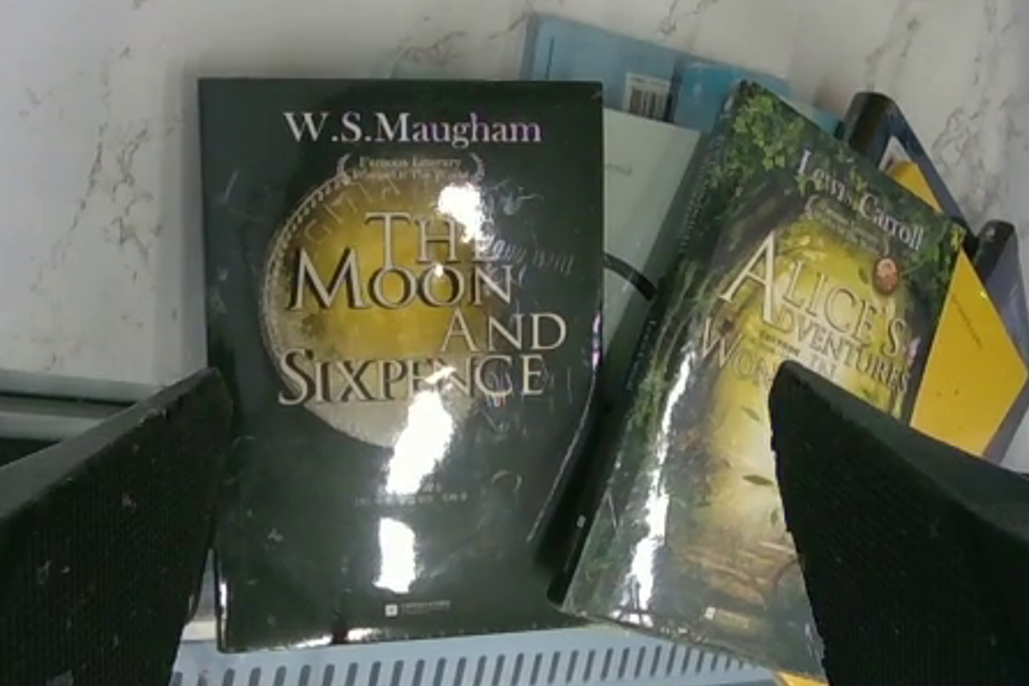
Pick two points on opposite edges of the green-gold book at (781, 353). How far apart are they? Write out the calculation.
True size ~ 21.3 cm
Edges: (688, 640), (849, 148)
Size in pixels = sqrt((849 - 688)**2 + (640 - 148)**2) = 518 px
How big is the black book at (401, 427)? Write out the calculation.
True size ~ 21.2 cm
Edges: (401, 81), (401, 636)
Size in pixels = 636 - 81 = 555 px
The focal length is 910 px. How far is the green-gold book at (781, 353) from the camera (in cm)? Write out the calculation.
Distance = focal length * true size / size in pixels = 910 * 21.3 / 518 = 37.4 cm
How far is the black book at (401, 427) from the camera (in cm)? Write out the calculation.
Distance = focal length * true size / size in pixels = 910 * 21.2 / 555 = 34.8 cm
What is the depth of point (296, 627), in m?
0.342
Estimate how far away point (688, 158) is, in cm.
37.3
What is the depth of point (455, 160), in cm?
34.1
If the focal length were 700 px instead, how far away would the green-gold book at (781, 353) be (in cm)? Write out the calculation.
Distance = focal length * true size / size in pixels = 700 * 21.3 / 518 = 28.8 cm
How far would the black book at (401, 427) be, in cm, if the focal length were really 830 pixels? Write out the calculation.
Distance = focal length * true size / size in pixels = 830 * 21.2 / 555 = 31.7 cm
